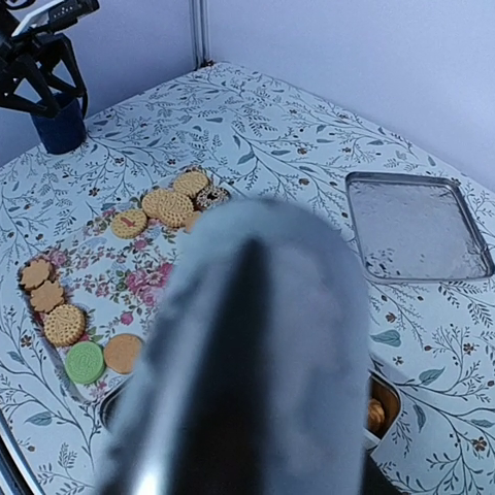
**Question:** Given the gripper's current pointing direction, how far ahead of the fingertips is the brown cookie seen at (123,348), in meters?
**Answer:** 0.179m

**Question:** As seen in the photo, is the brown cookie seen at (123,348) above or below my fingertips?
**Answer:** above

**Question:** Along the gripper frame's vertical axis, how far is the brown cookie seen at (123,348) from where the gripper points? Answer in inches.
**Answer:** down by 5.4in

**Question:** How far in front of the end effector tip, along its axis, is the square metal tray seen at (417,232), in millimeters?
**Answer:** 333mm

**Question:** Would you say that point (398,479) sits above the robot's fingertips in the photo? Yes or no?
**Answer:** no

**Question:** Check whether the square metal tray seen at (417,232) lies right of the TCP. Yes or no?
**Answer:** yes

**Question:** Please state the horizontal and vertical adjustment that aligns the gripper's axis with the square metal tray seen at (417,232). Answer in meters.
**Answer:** right by 0.191m, down by 0.080m

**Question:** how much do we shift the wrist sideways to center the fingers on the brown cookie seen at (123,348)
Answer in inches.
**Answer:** left by 5.7in

